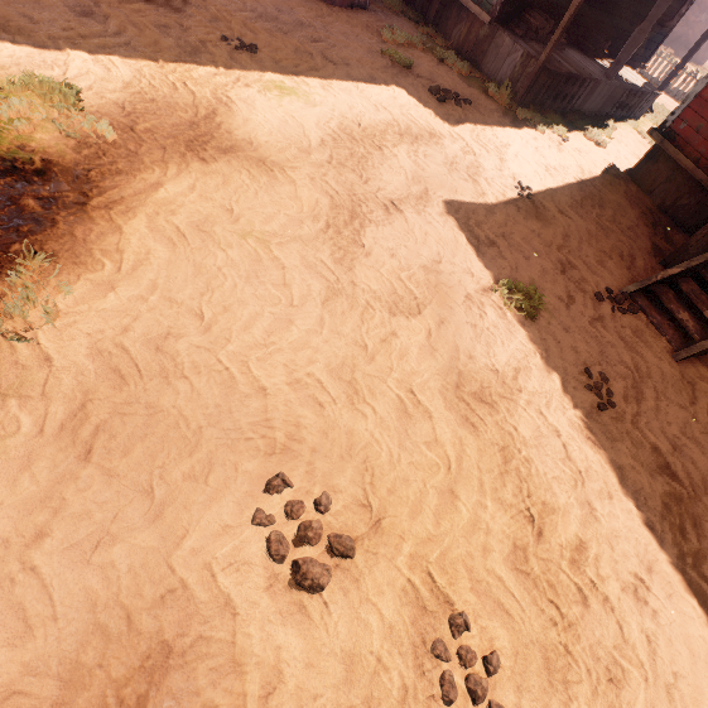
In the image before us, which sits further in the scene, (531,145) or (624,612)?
(531,145)

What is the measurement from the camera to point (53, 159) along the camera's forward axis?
390 cm

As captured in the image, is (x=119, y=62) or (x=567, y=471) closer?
(x=567, y=471)

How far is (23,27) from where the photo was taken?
496 centimetres

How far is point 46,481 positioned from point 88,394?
0.57 metres

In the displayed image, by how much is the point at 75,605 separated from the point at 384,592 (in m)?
1.70

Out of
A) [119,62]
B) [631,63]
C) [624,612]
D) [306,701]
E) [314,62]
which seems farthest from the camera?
[631,63]

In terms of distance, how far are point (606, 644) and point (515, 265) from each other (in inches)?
159

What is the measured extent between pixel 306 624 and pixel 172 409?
160cm

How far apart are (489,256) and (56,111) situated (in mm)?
5072

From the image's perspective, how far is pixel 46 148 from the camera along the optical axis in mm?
3942

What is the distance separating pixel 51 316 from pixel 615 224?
8392mm

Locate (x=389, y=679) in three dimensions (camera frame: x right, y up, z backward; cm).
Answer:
(21, -189, -237)

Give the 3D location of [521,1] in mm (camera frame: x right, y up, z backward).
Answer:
(3878, 8093, -8927)

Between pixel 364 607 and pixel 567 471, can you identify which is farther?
pixel 567 471

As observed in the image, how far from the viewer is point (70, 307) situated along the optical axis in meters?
3.09

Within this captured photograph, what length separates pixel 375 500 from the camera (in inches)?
115

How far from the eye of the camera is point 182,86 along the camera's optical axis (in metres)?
5.32

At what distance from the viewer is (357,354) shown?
3620 millimetres

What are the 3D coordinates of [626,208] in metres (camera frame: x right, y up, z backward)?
(5.46, 2.90, -7.73)

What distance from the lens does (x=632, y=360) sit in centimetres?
494

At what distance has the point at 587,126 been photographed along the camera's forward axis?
9.51 metres

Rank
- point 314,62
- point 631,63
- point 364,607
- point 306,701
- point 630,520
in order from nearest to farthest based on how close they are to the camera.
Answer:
point 306,701 < point 364,607 < point 630,520 < point 314,62 < point 631,63
